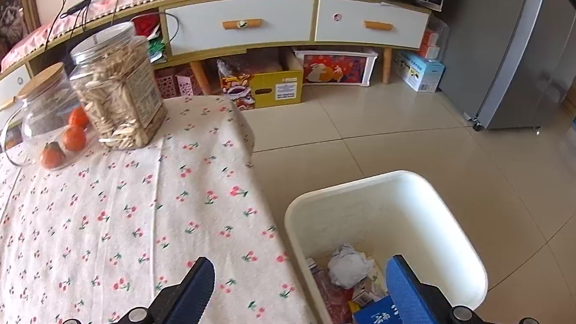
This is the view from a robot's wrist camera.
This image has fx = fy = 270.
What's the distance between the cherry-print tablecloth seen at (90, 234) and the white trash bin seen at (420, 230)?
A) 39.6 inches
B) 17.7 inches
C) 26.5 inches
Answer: B
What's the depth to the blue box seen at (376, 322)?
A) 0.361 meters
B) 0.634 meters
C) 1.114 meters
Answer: A
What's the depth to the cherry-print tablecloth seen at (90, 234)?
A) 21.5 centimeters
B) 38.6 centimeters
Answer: A
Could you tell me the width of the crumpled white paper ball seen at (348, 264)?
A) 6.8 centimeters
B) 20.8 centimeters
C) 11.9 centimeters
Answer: A
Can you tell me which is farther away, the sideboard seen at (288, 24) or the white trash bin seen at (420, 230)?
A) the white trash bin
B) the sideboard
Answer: B
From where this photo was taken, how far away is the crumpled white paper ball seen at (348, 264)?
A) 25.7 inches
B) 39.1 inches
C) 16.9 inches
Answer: C
